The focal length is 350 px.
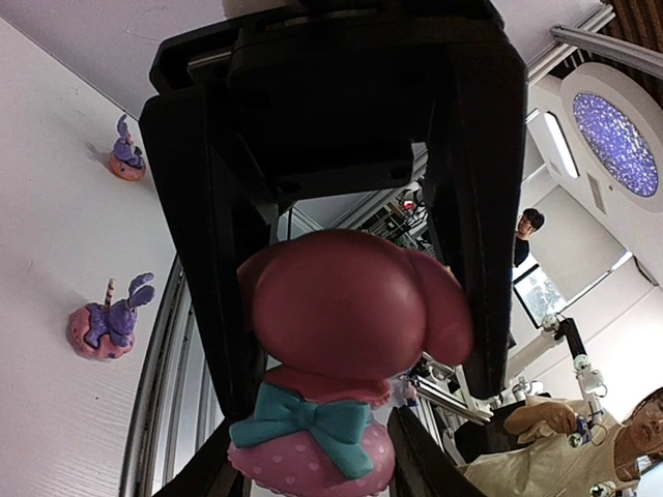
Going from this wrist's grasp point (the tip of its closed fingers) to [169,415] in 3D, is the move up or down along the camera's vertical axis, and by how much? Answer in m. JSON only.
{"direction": "down", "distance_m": 0.110}

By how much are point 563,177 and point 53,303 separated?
5.179m

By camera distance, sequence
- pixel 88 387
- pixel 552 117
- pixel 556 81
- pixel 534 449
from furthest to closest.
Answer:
pixel 552 117 > pixel 556 81 > pixel 534 449 > pixel 88 387

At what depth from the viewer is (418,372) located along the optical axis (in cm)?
71.7

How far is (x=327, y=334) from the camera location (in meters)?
0.065

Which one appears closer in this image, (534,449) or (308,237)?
(308,237)

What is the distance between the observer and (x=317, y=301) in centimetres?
6.5

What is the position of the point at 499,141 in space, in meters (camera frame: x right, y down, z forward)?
(0.037, -0.021, 0.065)

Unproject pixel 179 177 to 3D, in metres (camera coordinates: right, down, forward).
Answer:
(-0.031, -0.014, 0.072)

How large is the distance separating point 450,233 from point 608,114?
3.074m

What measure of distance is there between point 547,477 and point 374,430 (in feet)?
3.097

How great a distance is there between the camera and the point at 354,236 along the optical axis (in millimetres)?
71

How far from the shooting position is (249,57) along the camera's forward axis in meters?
0.074

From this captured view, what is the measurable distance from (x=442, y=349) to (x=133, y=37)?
0.689 m

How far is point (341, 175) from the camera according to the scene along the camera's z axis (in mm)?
118

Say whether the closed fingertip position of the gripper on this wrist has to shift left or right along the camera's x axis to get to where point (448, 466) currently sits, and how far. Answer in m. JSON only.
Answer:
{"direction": "right", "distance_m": 0.027}

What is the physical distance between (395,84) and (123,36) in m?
0.652

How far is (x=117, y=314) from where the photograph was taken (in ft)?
0.887

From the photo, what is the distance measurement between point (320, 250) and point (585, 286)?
4.629m

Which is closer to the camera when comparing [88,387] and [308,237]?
[308,237]

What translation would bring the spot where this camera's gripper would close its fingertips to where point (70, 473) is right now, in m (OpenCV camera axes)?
(-0.195, 0.127, 0.091)

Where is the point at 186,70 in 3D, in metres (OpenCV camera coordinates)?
(-0.039, -0.050, 0.088)

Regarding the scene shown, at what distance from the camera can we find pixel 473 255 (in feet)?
0.219

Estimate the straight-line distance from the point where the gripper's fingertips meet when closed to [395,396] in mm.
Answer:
597

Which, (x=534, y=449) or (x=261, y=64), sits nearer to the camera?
(x=261, y=64)

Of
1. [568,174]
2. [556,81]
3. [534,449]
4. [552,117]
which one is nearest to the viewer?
[534,449]

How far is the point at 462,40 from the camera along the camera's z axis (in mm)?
66
